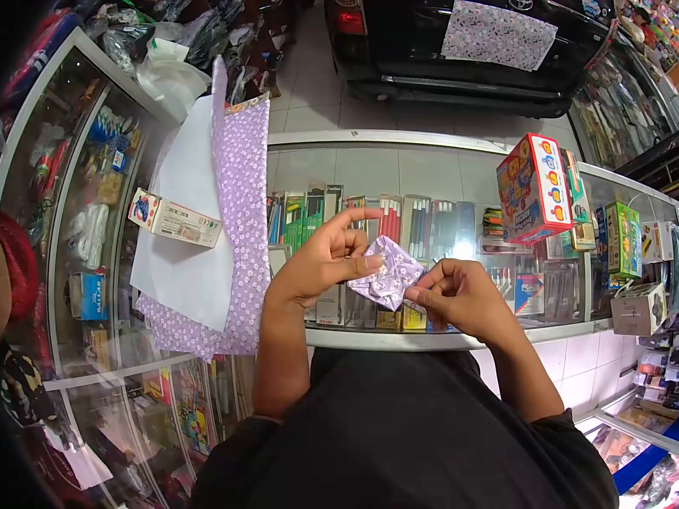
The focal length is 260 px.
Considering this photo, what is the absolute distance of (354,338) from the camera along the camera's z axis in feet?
1.24

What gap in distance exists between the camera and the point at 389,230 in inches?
24.08

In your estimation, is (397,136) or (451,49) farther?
(451,49)

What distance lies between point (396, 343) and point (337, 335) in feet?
0.29

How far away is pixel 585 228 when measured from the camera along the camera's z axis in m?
0.33

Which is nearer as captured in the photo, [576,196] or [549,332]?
[576,196]

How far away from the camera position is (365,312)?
0.60 metres

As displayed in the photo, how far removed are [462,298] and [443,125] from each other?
1597 mm

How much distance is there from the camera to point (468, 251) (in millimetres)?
557

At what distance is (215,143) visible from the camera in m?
0.38

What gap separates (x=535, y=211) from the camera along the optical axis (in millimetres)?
269

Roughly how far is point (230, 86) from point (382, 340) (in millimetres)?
1294

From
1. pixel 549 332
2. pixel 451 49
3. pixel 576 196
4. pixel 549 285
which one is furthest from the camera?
pixel 451 49

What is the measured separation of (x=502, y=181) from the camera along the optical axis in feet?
1.21

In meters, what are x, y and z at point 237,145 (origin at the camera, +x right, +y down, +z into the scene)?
(-0.213, -0.218, 0.470)

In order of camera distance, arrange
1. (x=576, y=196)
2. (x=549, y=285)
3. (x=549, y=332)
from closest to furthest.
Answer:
(x=576, y=196), (x=549, y=332), (x=549, y=285)

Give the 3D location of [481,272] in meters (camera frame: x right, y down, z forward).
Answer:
(0.157, 0.021, 0.261)

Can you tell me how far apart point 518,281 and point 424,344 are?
1.135 feet

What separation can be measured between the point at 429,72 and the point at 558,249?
174.4cm

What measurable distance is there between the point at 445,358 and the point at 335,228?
25.4cm

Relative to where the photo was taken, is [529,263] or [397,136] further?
[529,263]

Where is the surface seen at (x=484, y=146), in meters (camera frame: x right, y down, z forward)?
(0.263, -0.202, 0.396)

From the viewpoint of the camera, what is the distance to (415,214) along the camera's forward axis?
0.62 metres
